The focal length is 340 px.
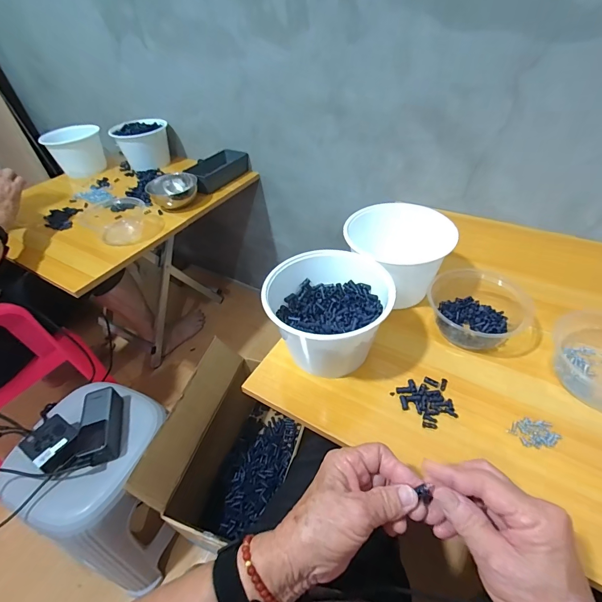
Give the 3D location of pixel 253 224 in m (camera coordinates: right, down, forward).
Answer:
(-0.163, -0.260, 1.177)

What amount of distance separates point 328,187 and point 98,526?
867 mm

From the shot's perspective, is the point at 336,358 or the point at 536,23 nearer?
the point at 336,358

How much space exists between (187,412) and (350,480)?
1.630ft

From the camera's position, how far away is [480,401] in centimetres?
44.1

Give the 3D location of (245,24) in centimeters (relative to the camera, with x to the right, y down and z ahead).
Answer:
(-12.2, -60.6, 75.3)

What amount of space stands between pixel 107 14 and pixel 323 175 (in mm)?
784

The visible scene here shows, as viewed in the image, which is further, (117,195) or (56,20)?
(56,20)

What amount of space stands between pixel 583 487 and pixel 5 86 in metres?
2.12

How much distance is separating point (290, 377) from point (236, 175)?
2.274ft

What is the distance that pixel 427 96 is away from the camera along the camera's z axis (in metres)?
0.67

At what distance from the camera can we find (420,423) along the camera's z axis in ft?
1.39

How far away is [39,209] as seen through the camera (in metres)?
1.01

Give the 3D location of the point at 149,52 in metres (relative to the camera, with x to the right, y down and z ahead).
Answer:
(-0.425, -0.698, 0.965)

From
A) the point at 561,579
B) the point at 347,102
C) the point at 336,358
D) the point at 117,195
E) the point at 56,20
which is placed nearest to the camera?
the point at 561,579

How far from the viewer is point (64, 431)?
622 mm

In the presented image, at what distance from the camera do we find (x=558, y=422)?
41.6cm

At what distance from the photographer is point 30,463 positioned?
23.30 inches

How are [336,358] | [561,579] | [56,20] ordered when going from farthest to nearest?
[56,20] → [336,358] → [561,579]

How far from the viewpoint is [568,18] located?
510 mm

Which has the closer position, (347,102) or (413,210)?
(413,210)

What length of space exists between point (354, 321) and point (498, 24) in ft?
1.76

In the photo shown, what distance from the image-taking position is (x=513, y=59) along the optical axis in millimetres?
569
